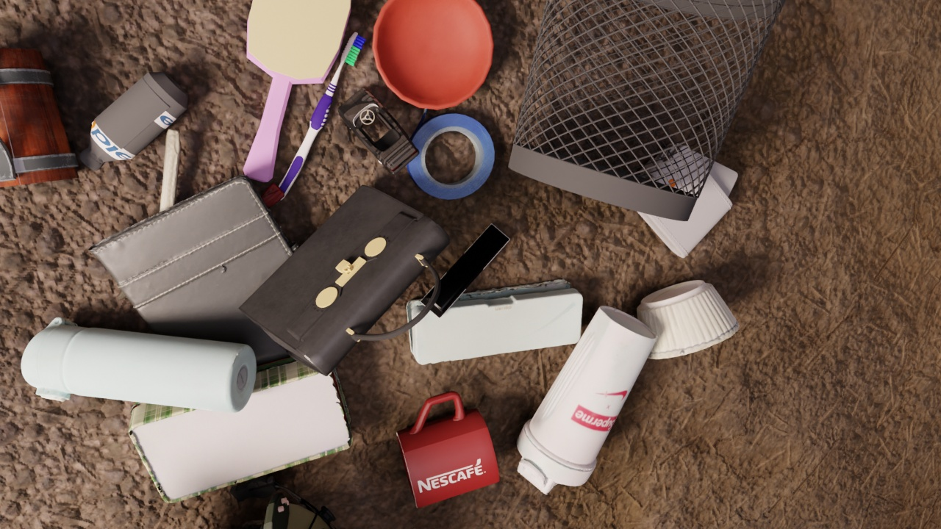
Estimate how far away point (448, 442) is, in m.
0.726
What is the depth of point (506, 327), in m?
0.732
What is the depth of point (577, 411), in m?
0.726
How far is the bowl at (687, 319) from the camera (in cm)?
79.2
